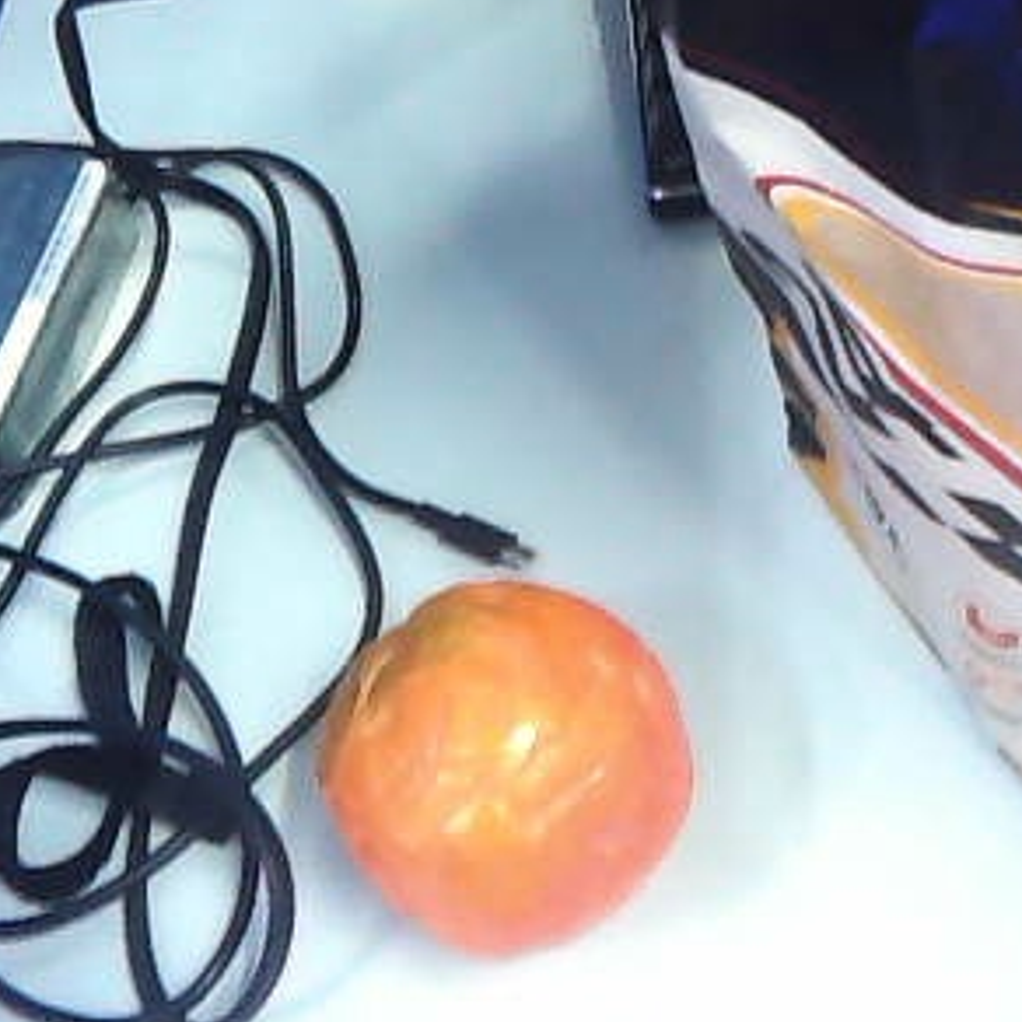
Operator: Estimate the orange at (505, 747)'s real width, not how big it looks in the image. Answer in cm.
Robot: Maybe 6.9 centimeters.
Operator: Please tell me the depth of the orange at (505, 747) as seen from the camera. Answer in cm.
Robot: About 29.4 centimeters from the camera.
